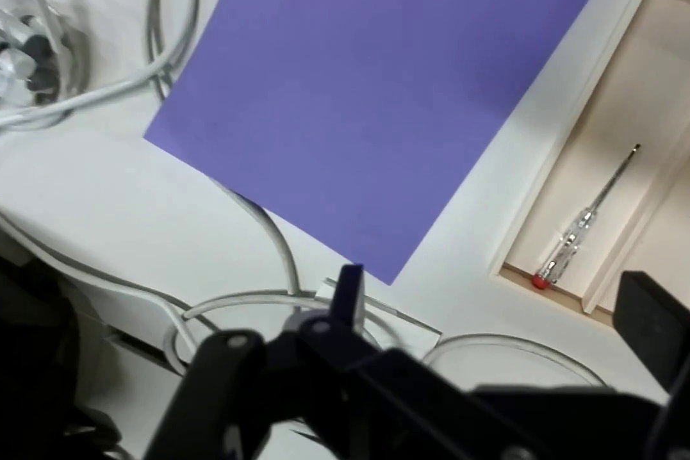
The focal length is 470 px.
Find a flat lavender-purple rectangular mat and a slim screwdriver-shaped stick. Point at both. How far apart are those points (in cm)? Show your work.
Flat lavender-purple rectangular mat: at (370, 120), depth ≈ 40.8 cm
Slim screwdriver-shaped stick: at (581, 225), depth ≈ 40.4 cm
Offset in the image plane ≈ 20.3 cm
Depth offset = 40.8 − 40.4 = 0.4 cm
Total distance = √(offset in the image plane² + depth offset²) = √(20.3² + 0.4²) = 20.3 cm
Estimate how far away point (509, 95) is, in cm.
38.6
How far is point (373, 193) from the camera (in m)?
0.426
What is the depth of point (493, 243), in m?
0.422
